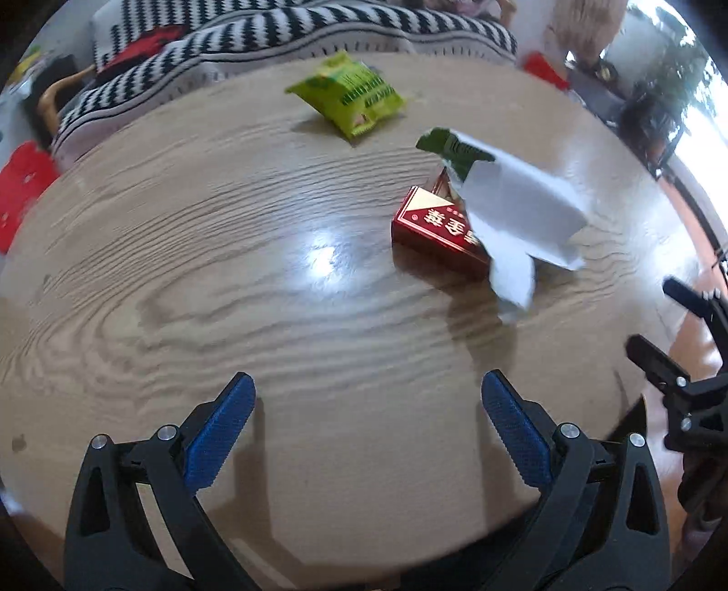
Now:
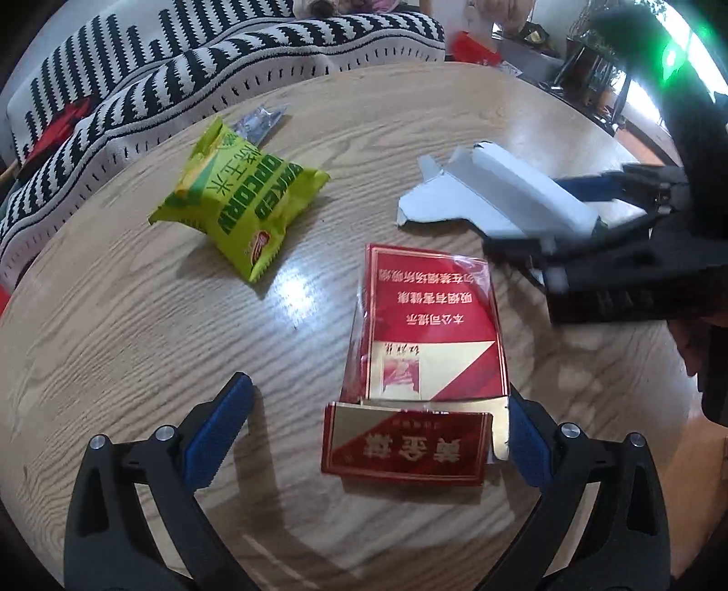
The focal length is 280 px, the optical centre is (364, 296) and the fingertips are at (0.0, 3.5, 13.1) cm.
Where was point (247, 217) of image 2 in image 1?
[359, 100]
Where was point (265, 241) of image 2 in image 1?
[363, 120]
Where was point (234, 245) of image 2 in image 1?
[346, 113]
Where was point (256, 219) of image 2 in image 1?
[363, 104]
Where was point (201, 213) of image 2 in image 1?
[325, 95]
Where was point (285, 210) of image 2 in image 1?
[379, 110]
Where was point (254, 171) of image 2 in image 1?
[368, 80]
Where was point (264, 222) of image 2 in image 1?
[367, 109]
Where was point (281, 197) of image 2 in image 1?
[380, 101]
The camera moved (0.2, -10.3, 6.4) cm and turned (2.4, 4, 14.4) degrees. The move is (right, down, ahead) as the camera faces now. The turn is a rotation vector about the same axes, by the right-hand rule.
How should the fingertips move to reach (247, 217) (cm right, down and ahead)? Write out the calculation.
Match in image 1: (359, 100)
Lens distortion: too large to triangulate
Estimated depth ~ 12.5 cm
Right of the camera ~ -5.8 cm
Down from the camera ~ -3.9 cm
From the fingertips = (right, down, depth) - fingertips = (-5.8, -3.9, 12.5) - (0.0, 3.5, 13.1) = (-5.8, -7.4, -0.6) cm
Between the fingers? no
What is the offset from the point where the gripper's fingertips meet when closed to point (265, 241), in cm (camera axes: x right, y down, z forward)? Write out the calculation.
Match in image 1: (363, 120)
Lens distortion: too large to triangulate
Estimated depth ~ 13.8 cm
Right of the camera ~ -5.2 cm
Down from the camera ~ -2.9 cm
From the fingertips = (right, down, depth) - fingertips = (-5.2, -2.9, 13.8) - (0.0, 3.5, 13.1) = (-5.2, -6.4, 0.7) cm
Between the fingers? no
